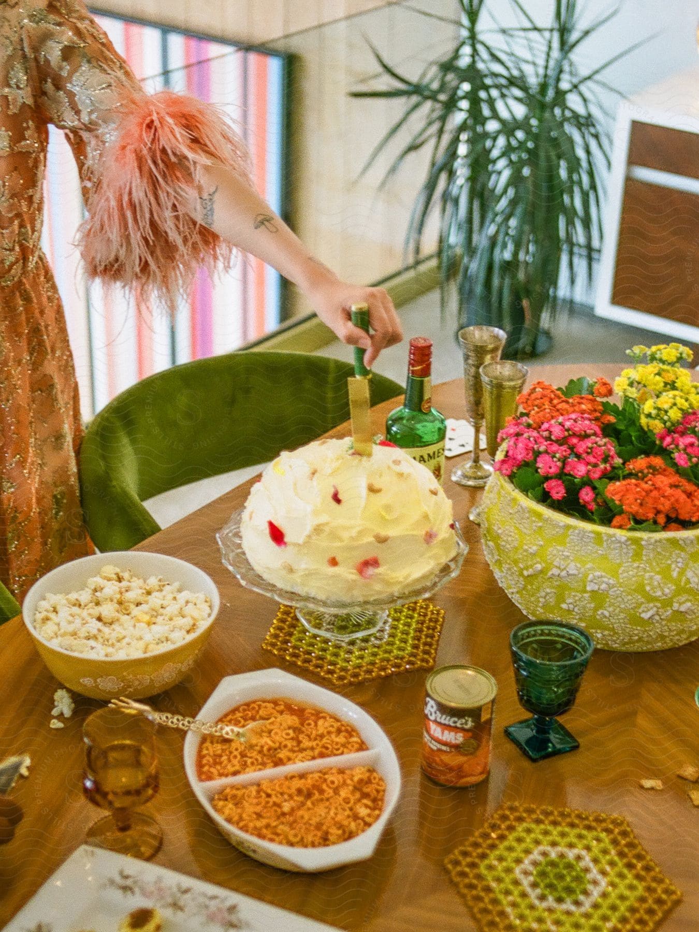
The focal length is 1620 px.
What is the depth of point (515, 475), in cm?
191.7
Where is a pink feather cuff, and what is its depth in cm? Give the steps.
Position in the image: (158, 197)
Edge pixels: (134, 290), (185, 96)
Size in pixels = sqrt((185 - 134)^2 + (290 - 96)^2) = 201 px
True size ≈ 27.0 cm
Distance = focal length * true size / size in pixels = 1620 * 27.0 / 201 = 217.6 cm
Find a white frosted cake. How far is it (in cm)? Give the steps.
Position in the image: (348, 523)
Edge pixels: (243, 519), (452, 526)
Size in pixels = sqrt((452 - 243)^2 + (526 - 519)^2) = 209 px
True size ≈ 23.4 cm
Distance = focal length * true size / size in pixels = 1620 * 23.4 / 209 = 181.4 cm
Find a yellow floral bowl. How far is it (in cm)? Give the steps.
Position in the image: (113, 667)
Edge pixels: (34, 645), (217, 610)
Size in pixels = sqrt((217 - 34)^2 + (645 - 610)^2) = 186 px
True size ≈ 20.6 cm
Distance = focal length * true size / size in pixels = 1620 * 20.6 / 186 = 179.4 cm
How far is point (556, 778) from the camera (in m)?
1.73
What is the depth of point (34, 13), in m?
2.14
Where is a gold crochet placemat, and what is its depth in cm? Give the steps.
Position in the image: (361, 652)
Edge pixels: (265, 650), (437, 640)
Size in pixels = sqrt((437 - 265)^2 + (650 - 640)^2) = 172 px
True size ≈ 20.3 cm
Distance = focal length * true size / size in pixels = 1620 * 20.3 / 172 = 191.2 cm
